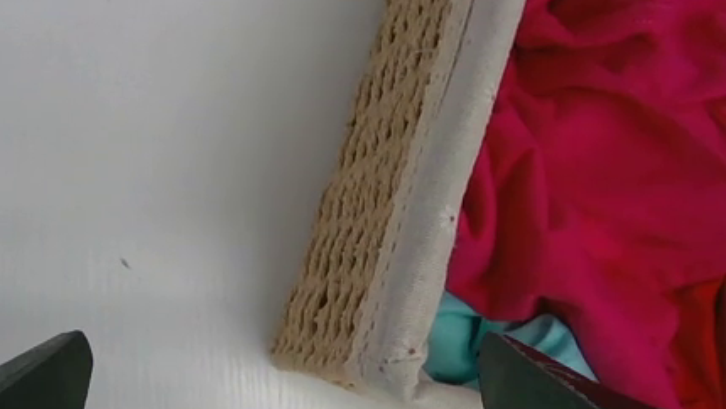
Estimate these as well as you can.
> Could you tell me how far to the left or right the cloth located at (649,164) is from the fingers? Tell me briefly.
15.6 centimetres to the right, more or less.
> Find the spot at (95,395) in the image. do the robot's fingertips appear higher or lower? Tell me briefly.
The robot's fingertips are higher in the image.
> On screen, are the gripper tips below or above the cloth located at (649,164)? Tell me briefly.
The gripper tips appear below the cloth located at (649,164) in the image.
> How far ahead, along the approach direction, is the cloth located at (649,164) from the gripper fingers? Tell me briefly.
13.1 centimetres more.
